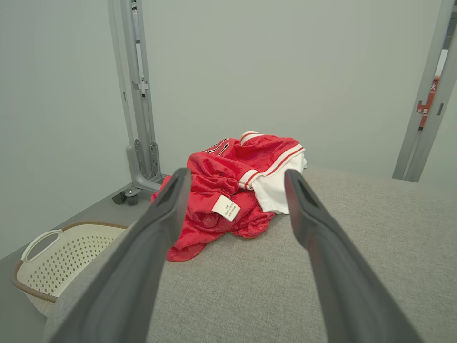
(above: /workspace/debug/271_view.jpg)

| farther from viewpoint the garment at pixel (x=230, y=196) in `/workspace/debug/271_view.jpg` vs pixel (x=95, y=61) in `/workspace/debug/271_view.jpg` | pixel (x=95, y=61) in `/workspace/debug/271_view.jpg` |
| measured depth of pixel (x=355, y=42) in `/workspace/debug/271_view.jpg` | 66.2 cm |
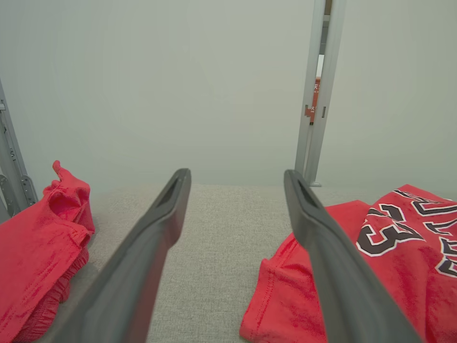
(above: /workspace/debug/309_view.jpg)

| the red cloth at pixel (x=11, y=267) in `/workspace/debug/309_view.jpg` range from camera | 22.3 cm |
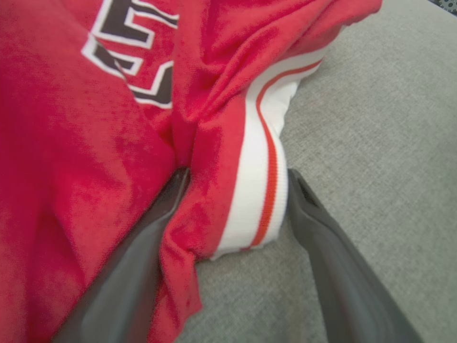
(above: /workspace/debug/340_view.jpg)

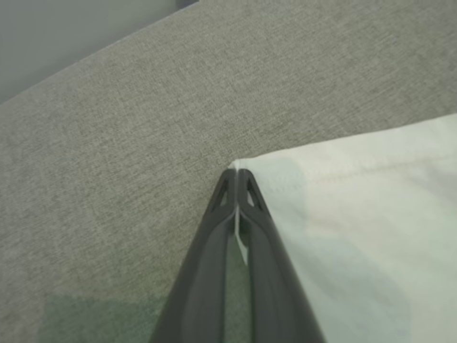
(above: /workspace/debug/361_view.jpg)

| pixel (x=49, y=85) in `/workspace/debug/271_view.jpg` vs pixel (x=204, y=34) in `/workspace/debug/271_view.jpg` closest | pixel (x=49, y=85) in `/workspace/debug/271_view.jpg` |
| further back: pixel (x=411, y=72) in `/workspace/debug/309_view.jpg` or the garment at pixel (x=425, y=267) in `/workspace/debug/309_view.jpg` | pixel (x=411, y=72) in `/workspace/debug/309_view.jpg` |
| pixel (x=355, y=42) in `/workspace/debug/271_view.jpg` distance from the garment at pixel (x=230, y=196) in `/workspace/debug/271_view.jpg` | 65.5 cm |
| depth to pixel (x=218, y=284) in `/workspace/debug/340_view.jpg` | 7.6 cm |
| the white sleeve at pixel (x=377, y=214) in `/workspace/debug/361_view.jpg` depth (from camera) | 10.0 cm |
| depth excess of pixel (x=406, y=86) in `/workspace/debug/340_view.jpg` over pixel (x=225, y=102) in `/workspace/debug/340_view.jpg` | 5.7 cm |
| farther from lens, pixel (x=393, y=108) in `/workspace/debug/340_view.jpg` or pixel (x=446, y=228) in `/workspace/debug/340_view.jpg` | pixel (x=393, y=108) in `/workspace/debug/340_view.jpg` |
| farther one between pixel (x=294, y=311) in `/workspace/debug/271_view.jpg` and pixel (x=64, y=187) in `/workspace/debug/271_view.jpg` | pixel (x=64, y=187) in `/workspace/debug/271_view.jpg` |
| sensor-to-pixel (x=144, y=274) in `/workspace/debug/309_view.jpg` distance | 6.5 cm |
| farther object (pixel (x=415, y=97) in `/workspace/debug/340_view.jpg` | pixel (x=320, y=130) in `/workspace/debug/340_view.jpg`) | pixel (x=415, y=97) in `/workspace/debug/340_view.jpg` |
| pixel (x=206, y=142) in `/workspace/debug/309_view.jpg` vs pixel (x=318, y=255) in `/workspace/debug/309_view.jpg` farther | pixel (x=206, y=142) in `/workspace/debug/309_view.jpg` |
